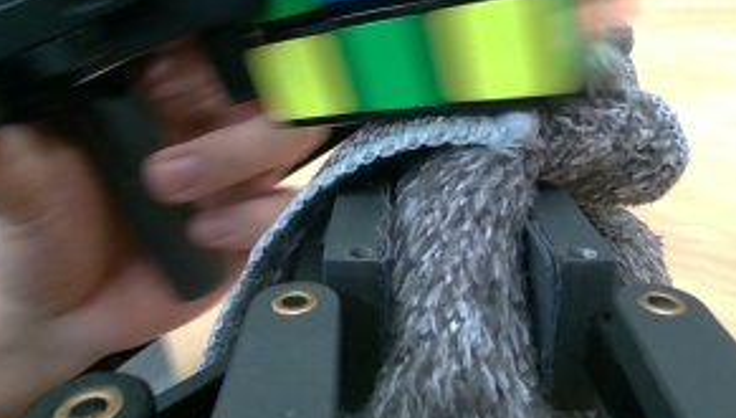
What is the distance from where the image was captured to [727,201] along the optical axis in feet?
0.89

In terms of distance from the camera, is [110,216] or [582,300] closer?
[582,300]

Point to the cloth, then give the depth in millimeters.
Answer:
(461,297), 72 millimeters

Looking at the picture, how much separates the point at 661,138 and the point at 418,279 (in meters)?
0.05

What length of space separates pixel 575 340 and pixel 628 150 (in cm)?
3.7

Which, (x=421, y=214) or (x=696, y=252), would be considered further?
(x=696, y=252)

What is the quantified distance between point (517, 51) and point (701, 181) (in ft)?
0.86

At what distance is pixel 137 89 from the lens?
0.553 feet

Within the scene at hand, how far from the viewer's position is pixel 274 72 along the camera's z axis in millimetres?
96

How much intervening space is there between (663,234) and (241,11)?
0.26m

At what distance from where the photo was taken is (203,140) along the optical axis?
0.17m

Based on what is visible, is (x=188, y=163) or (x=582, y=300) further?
(x=188, y=163)

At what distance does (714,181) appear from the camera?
28.7cm

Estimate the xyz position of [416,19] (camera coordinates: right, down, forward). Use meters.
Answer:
(0.008, -0.030, 0.084)

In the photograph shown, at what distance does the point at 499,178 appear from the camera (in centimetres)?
8.0

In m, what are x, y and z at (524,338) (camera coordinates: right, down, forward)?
(0.021, 0.018, 0.075)

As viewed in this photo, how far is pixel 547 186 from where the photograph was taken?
8.9cm

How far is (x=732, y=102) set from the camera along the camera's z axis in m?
0.33
